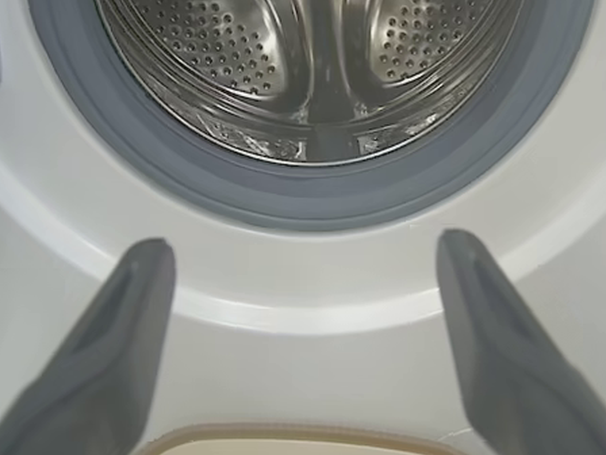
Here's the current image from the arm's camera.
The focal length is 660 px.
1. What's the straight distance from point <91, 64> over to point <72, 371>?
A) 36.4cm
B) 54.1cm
A)
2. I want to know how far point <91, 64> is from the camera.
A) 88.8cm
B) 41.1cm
B)
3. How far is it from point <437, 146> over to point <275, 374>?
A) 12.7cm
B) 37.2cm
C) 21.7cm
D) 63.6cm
C)
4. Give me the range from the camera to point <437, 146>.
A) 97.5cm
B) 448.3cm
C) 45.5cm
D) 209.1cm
C)
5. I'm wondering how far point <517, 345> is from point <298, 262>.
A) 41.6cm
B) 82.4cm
A)
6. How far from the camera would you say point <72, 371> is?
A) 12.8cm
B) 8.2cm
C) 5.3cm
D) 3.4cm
B)
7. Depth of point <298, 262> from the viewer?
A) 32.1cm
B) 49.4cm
B)
